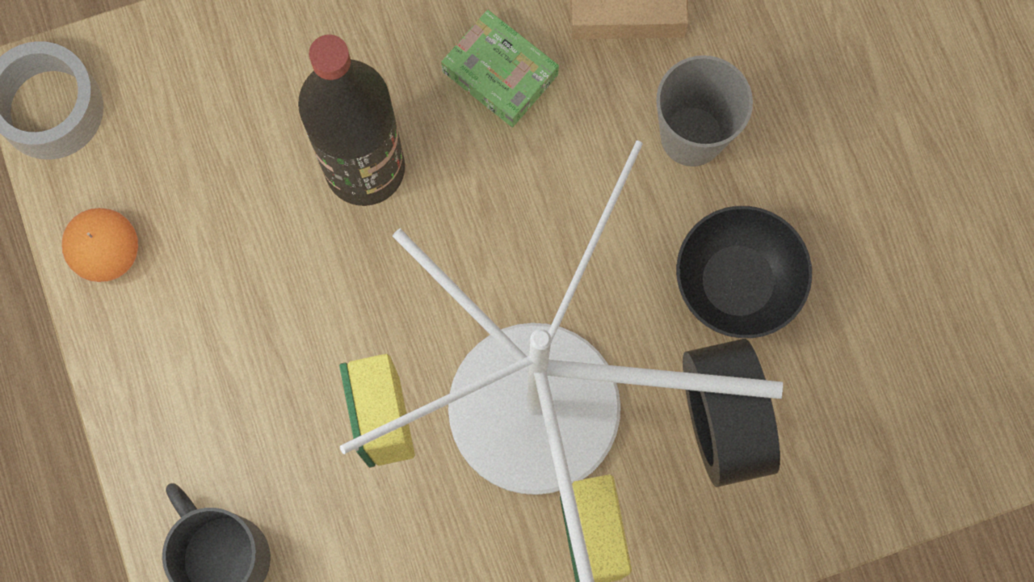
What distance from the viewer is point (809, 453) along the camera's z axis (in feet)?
4.77

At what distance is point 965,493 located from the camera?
1.45 meters

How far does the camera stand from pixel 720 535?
143.8 cm

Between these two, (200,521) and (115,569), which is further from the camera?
(115,569)

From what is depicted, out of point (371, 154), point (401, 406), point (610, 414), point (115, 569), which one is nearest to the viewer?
point (401, 406)

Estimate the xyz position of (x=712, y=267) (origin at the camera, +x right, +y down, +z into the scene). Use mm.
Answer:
(181, -22, 1485)

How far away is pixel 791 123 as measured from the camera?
151.9cm

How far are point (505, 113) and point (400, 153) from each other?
112 mm

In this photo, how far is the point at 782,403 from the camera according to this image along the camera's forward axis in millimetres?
1463

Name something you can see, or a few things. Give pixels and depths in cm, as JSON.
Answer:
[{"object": "bowl", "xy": [744, 272], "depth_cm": 148.4}]

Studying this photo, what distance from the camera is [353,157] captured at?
134.9 centimetres

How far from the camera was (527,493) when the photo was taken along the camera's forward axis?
1.44 m

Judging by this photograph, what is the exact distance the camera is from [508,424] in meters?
1.44

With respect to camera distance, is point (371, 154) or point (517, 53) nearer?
point (371, 154)

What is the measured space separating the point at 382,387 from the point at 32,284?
1233 mm

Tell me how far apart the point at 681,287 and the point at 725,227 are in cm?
8.0

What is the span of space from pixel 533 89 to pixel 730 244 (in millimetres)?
232

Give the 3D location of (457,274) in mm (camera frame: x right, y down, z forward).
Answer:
(-55, -15, 1487)
